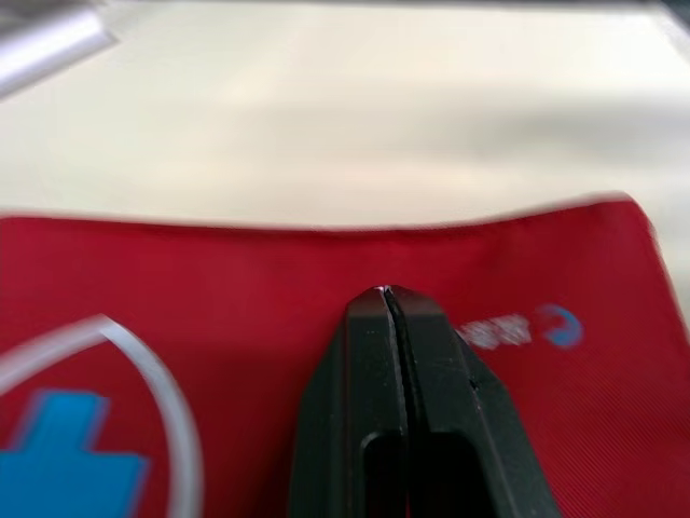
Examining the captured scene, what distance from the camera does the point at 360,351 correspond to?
0.067 metres

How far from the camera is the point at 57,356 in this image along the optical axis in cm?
10.0

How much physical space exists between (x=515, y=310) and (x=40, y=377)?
0.366ft

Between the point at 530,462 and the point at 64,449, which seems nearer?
the point at 530,462

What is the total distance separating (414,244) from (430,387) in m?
0.065

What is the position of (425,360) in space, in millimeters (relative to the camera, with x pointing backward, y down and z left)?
(-64, 15, -12)

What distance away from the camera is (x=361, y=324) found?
2.85 inches

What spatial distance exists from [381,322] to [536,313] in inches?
1.81

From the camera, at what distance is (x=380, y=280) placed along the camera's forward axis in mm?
110

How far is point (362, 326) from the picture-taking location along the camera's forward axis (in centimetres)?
7.2

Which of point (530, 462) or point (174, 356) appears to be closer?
point (530, 462)

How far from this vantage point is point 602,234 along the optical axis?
113 millimetres

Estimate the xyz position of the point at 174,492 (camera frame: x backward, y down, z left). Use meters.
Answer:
(-0.081, 0.044, 0.033)

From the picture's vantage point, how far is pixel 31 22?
362 mm

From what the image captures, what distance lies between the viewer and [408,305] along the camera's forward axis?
77 millimetres

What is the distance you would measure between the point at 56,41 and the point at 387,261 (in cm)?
43.6

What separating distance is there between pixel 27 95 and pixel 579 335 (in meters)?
0.430

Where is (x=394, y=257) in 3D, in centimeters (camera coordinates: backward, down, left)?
(-11.6, -0.1, -1.3)

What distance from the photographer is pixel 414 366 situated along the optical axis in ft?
0.209

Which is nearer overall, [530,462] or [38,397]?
[530,462]
